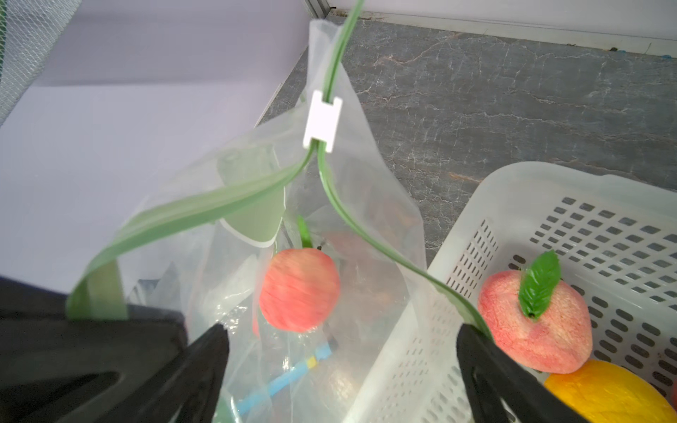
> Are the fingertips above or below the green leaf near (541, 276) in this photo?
Below.
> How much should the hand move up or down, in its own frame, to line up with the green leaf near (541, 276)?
0.037 m down.
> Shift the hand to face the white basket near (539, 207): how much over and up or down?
0.161 m to the right and 0.000 m up.
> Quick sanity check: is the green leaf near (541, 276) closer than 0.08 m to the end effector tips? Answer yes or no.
No.
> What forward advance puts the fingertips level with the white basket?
0.110 m.
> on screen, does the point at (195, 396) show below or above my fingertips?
Below.
